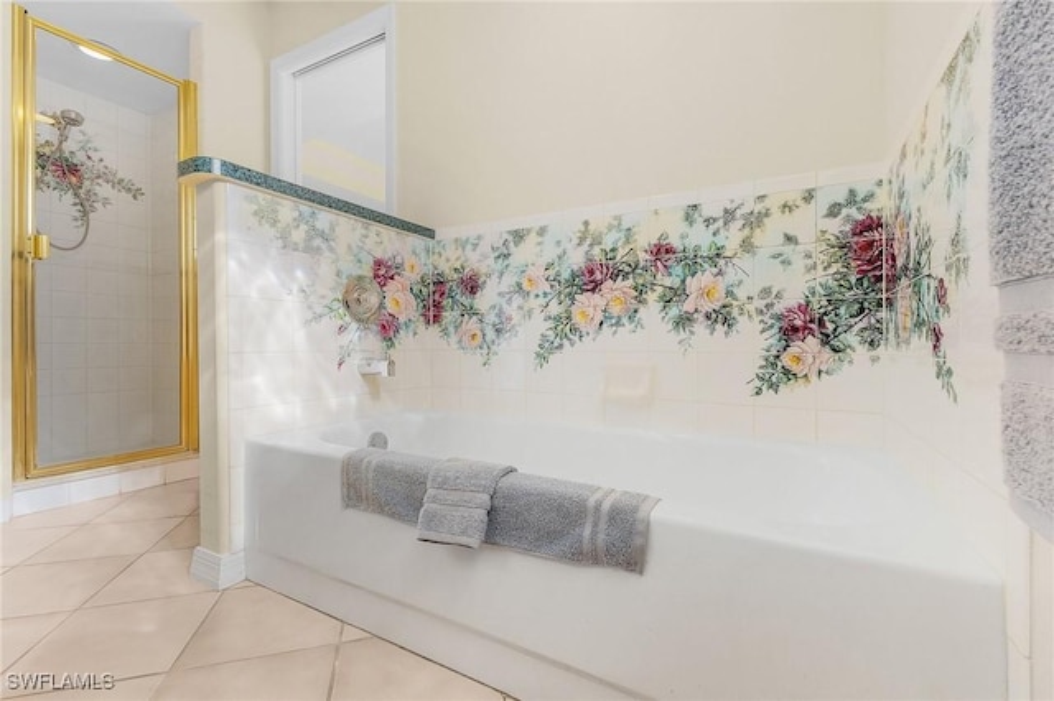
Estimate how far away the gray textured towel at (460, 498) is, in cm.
105.6
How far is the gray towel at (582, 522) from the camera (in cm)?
93.7
